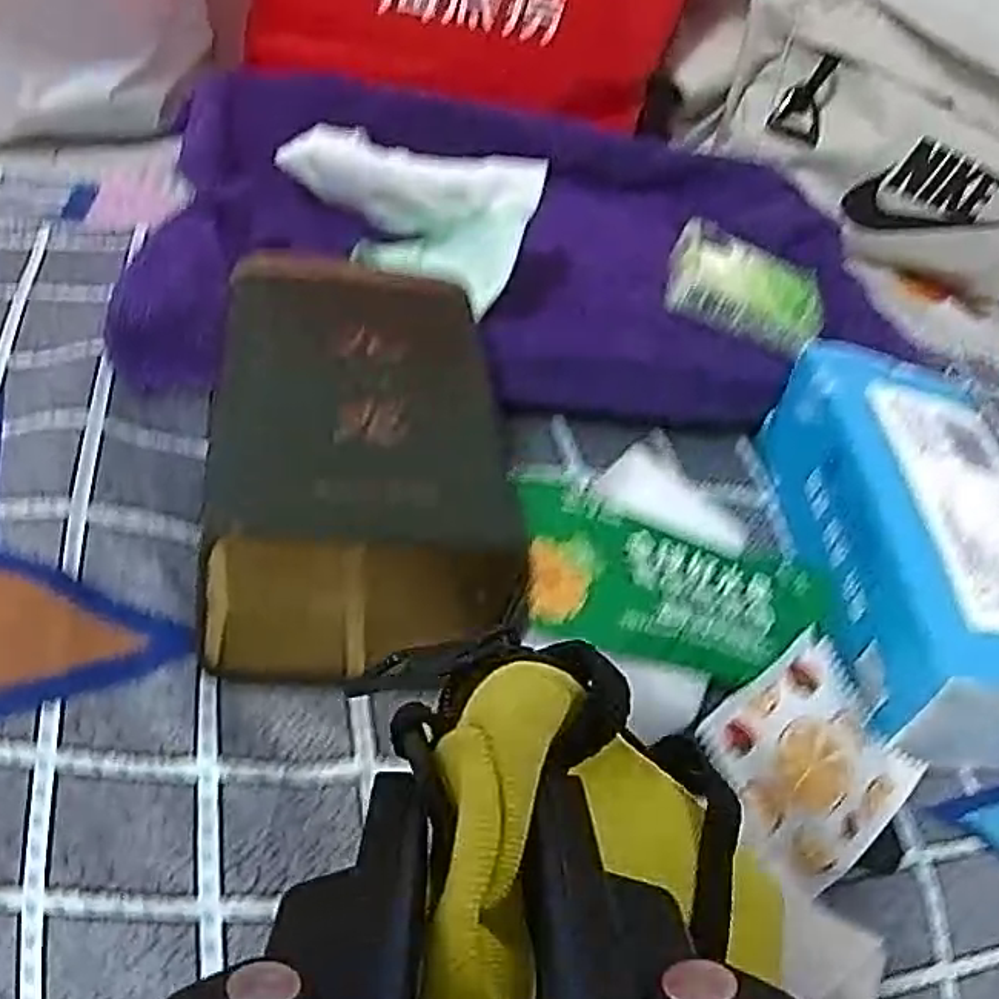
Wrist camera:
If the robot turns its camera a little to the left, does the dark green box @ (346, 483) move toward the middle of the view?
yes

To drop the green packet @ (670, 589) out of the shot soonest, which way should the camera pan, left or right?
left

